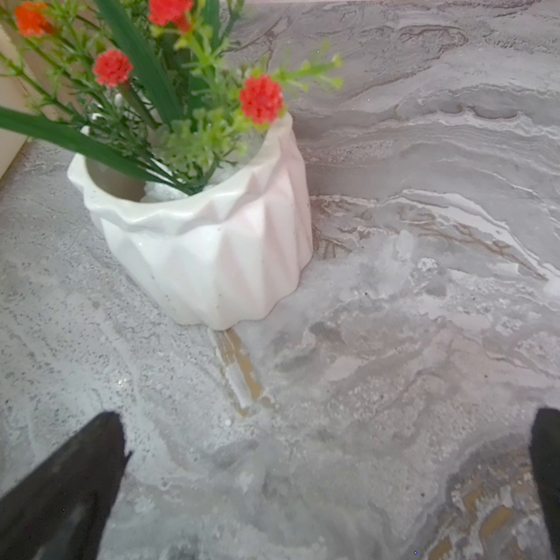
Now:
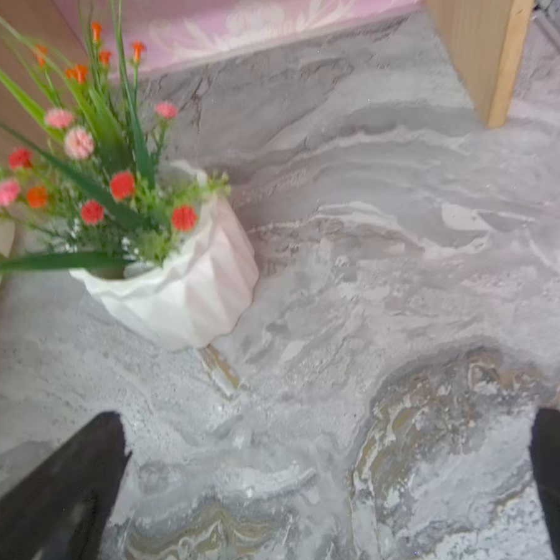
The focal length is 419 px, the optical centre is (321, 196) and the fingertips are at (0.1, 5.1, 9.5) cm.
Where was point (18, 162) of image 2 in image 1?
out of view
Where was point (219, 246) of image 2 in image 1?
[279, 194]
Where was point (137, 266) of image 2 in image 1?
[161, 189]
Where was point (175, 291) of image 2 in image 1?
[206, 239]
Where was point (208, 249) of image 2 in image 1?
[264, 192]
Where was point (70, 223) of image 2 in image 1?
[77, 89]
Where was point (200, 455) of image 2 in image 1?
[186, 483]
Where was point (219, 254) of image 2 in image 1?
[276, 205]
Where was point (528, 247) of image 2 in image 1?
out of view
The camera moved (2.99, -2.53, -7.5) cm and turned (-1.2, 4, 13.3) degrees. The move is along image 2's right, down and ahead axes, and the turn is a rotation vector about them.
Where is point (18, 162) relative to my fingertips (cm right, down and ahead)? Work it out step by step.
In image 1: out of view, so can't triangulate
Depth ≈ 16.2 cm
Right of the camera = (x - centre x) × depth / focal length = (18 - 321) × 16.2 / 419 = -11.7 cm
Down from the camera = (y - centre y) × depth / focal length = (162 - 196) × 16.2 / 419 = -1.3 cm
From the fingertips = (right, down, depth) - fingertips = (-11.7, -1.3, 16.2) - (0.1, 5.1, 9.5) = (-11.8, -6.4, 6.7) cm
Would closing now pinch that exact spot? no
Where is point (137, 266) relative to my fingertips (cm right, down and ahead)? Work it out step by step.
In image 1: (161, 189)
Lens distortion: small, but non-square pixels can throw off triangulation
Depth ≈ 22.7 cm
Right of the camera ≈ -10.0 cm
Down from the camera ≈ 3.5 cm
From the fingertips = (right, down, depth) - fingertips = (-10.0, 3.5, 22.7) - (0.1, 5.1, 9.5) = (-10.1, -1.6, 13.2) cm
Would closing now pinch that exact spot? no
